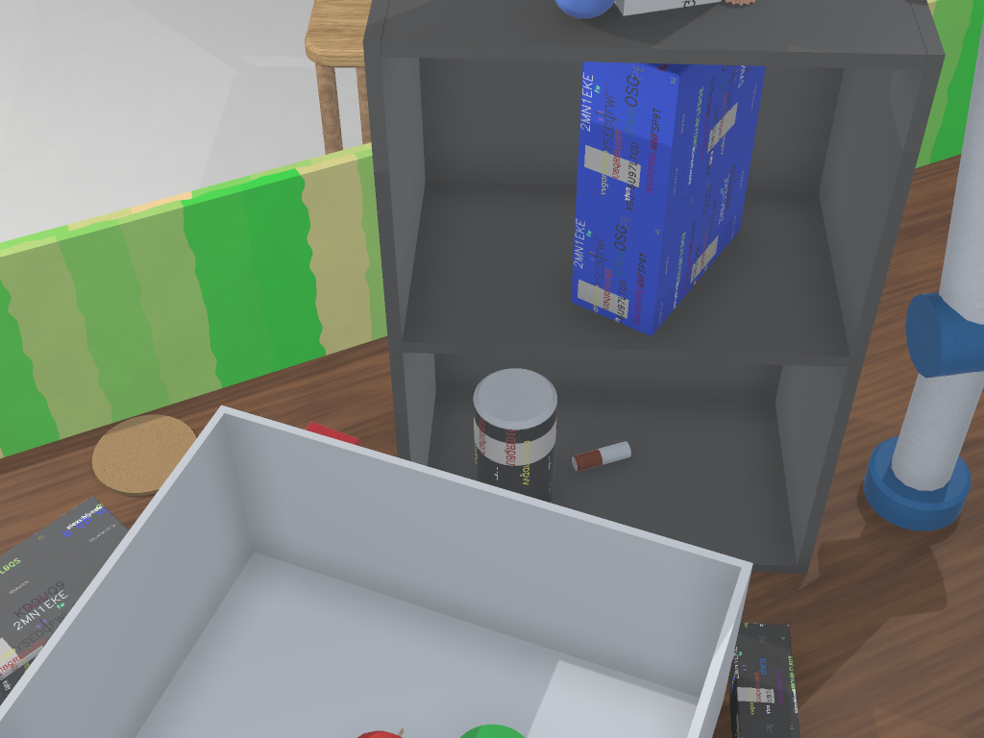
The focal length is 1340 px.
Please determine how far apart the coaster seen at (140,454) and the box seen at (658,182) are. Somewhere around 57 centimeters.
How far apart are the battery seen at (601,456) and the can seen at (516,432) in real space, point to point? It comes to 14 centimeters.
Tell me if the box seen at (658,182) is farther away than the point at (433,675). no
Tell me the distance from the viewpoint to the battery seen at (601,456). It's 115 centimeters away.
